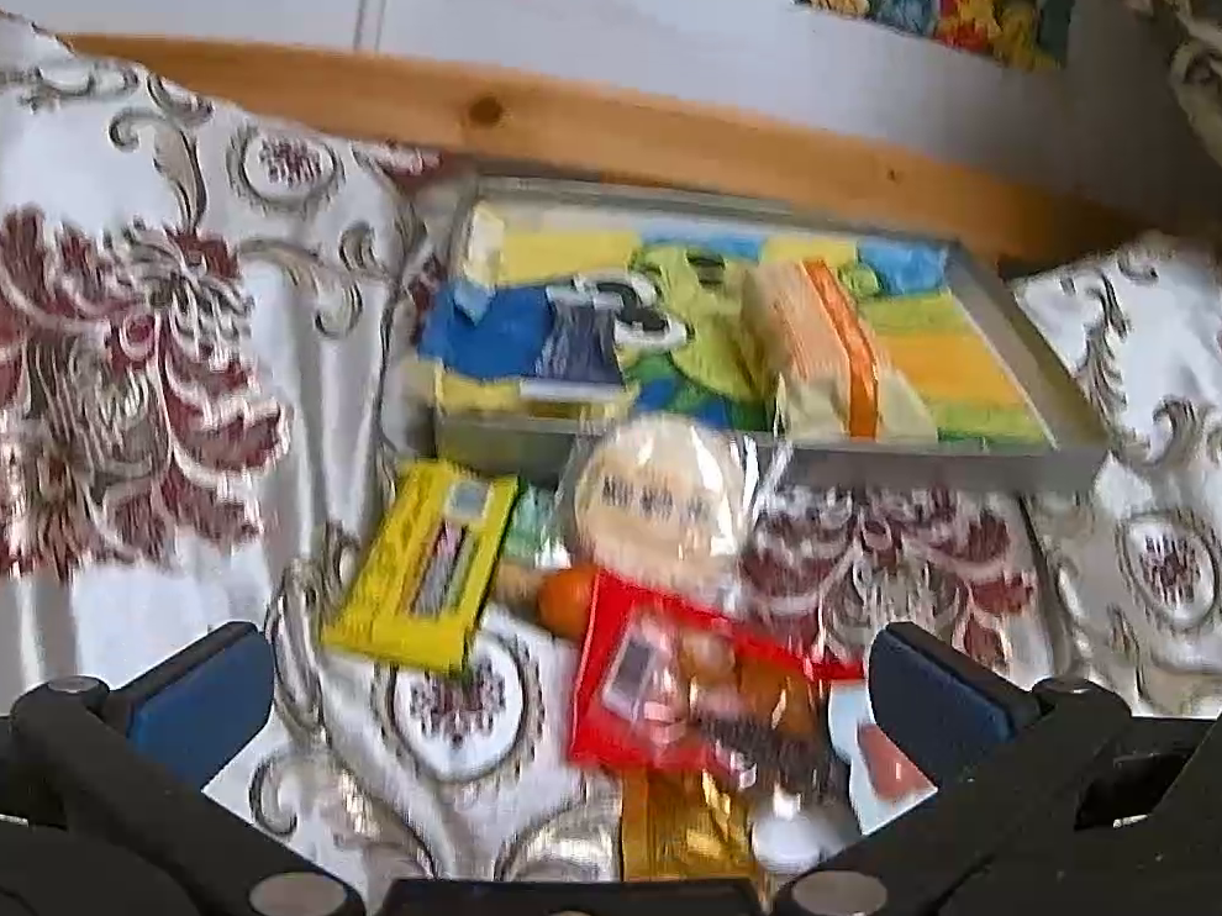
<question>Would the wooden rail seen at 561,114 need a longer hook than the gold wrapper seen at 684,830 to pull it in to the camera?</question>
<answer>Yes.</answer>
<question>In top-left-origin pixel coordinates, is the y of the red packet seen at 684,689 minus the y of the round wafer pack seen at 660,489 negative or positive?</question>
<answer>Positive.</answer>
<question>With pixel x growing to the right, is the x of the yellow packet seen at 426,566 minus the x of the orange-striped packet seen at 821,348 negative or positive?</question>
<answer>Negative.</answer>
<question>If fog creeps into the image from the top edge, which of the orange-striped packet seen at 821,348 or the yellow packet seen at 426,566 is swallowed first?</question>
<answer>The orange-striped packet.</answer>
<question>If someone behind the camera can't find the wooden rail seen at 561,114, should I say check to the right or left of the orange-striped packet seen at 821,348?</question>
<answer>Left.</answer>
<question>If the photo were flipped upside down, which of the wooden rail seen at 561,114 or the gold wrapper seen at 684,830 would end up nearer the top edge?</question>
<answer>The gold wrapper.</answer>
